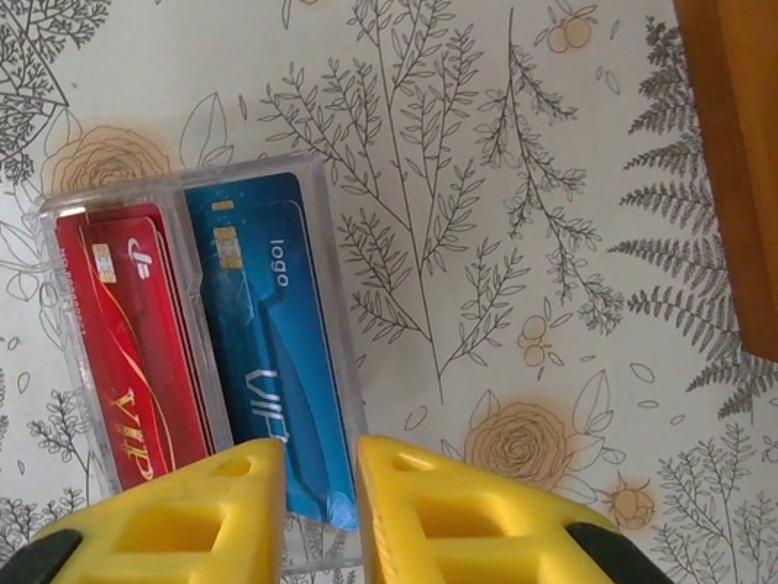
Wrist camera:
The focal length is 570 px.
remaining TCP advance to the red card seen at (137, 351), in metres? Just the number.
0.058
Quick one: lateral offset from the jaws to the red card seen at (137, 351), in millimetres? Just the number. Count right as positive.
-49
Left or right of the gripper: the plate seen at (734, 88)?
right
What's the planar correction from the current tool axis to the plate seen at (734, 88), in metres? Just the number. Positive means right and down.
0.142, -0.039
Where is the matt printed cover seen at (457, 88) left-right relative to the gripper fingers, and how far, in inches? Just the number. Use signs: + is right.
1.9
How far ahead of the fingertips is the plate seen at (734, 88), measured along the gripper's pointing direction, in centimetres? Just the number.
12.5
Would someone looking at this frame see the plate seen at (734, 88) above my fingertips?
yes
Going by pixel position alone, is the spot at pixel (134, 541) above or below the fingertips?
below
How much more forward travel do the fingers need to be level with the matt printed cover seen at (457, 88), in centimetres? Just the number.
12.7
